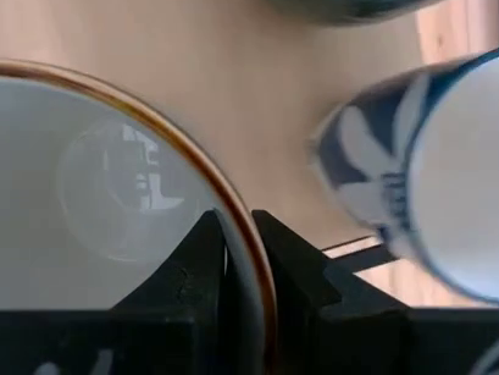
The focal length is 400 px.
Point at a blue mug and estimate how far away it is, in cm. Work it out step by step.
Position in the image: (455, 150)
Edges: (455, 62), (455, 288)
Size in pixels = 288 - 62 = 226 px
Physical size ≈ 7.5 cm
Depth = focal length · physical size / size in pixels = 400 · 7.5 / 226 = 13.3 cm
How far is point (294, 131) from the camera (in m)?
0.23
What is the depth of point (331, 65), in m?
0.22
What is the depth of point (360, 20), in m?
0.15
